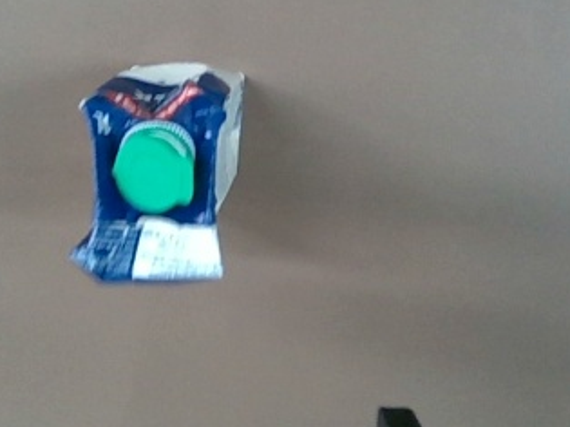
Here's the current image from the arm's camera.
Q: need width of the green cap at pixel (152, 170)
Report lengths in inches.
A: 1.2 inches
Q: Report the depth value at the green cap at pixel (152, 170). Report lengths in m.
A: 0.272 meters
